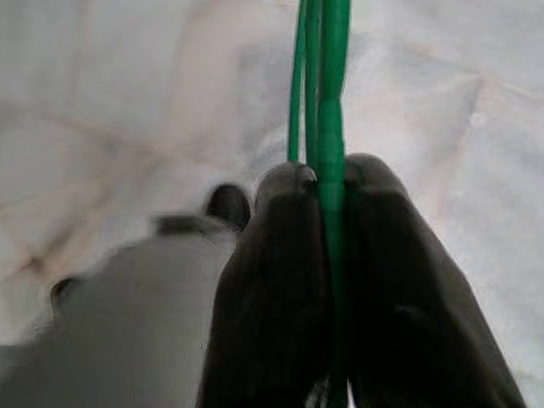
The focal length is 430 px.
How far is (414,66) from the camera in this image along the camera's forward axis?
59.6 cm

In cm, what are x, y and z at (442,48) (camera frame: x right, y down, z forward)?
(24.4, -22.2, 59.8)

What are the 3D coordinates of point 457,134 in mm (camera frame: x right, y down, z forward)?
(265, -99, 602)

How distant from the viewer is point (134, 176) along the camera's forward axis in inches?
23.26

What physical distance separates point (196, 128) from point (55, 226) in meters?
0.242

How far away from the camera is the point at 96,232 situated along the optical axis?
1.942 feet

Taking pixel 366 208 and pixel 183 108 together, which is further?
pixel 183 108

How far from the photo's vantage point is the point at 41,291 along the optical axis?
0.593 m

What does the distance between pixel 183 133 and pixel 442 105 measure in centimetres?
37.1

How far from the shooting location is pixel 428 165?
60.1 centimetres

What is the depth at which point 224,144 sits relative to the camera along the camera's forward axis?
0.593 metres

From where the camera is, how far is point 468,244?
609 millimetres

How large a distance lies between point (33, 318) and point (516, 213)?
707mm

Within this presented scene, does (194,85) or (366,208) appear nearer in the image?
(366,208)

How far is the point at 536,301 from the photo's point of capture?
618 mm

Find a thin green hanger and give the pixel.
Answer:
[331, 51]

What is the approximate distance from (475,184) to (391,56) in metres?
0.219
